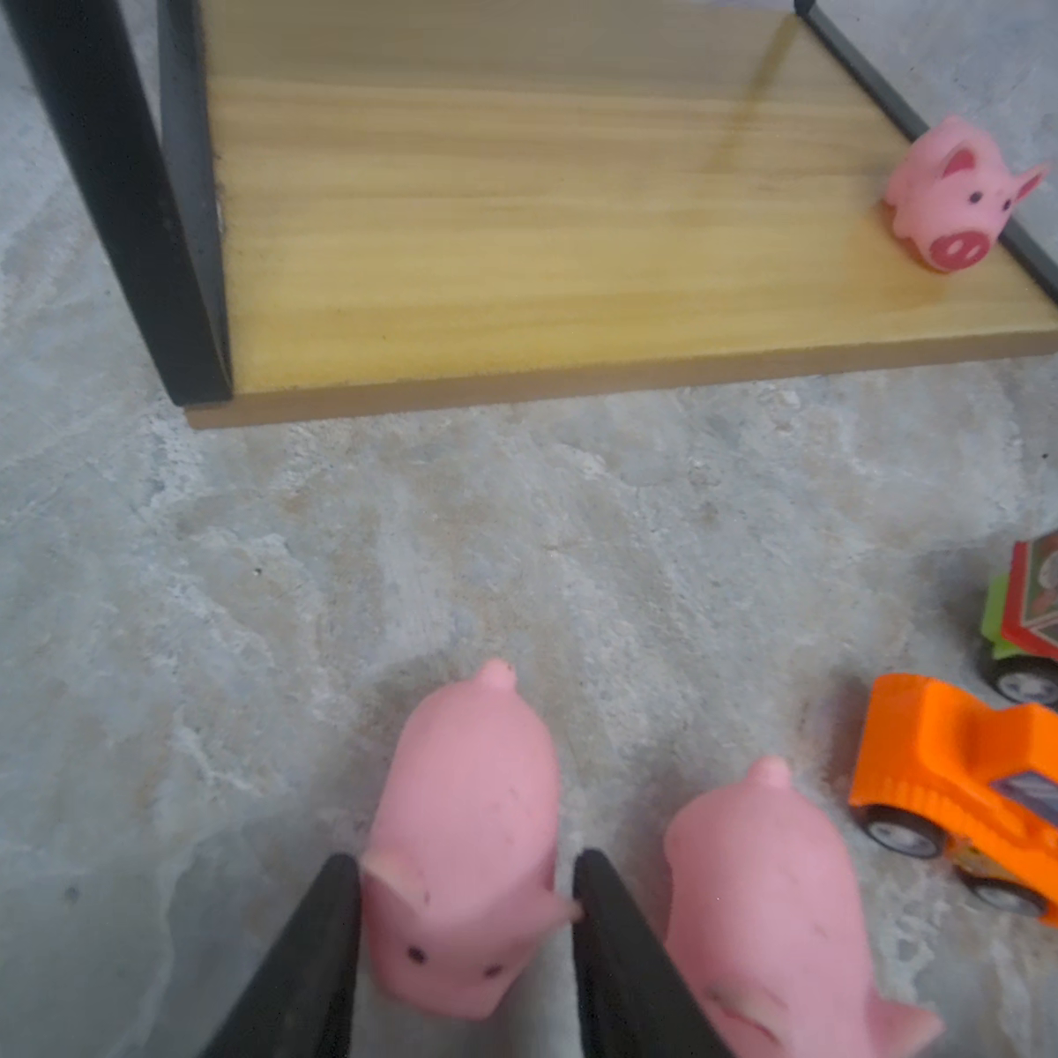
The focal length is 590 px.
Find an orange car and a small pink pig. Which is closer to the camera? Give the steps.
Orange car: pixel (976, 780), depth ~ 10.9 cm
Small pink pig: pixel (465, 905), depth ~ 8.4 cm
Depths: 8.4 < 10.9
Closer: small pink pig
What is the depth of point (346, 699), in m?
0.121
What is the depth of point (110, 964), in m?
0.097
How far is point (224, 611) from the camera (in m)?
0.125
